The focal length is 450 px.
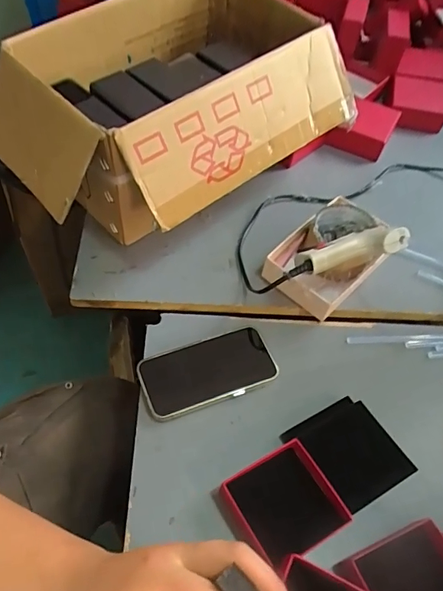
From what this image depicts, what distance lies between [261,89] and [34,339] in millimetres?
1109

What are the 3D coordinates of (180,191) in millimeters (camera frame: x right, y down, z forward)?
(-47, -111, 505)

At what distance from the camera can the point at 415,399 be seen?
1.670ft

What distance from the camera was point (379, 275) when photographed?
0.607 metres

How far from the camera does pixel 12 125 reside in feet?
1.767

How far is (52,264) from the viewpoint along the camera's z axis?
1.172 metres

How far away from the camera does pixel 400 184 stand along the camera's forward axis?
27.44 inches

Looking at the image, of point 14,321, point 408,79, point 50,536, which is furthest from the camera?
point 14,321

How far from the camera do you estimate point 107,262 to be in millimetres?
575

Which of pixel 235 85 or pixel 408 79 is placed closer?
pixel 235 85

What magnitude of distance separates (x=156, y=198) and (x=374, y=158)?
0.413 metres

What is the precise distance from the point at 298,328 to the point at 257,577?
357 mm

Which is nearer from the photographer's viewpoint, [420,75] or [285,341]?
[285,341]

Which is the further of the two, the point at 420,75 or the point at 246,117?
the point at 420,75

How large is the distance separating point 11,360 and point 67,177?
3.650 feet

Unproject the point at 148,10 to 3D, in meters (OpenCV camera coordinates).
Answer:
(-0.105, -0.393, 0.669)

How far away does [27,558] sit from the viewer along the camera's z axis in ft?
0.849

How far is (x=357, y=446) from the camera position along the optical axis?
1.425 feet

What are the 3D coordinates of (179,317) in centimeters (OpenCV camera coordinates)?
(-5.3, 2.9, 54.7)

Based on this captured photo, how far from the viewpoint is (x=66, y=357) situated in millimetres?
1387

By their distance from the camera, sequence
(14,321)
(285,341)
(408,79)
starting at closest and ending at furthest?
(285,341) → (408,79) → (14,321)

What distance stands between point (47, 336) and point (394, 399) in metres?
1.151

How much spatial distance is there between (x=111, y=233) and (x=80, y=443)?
0.885 feet
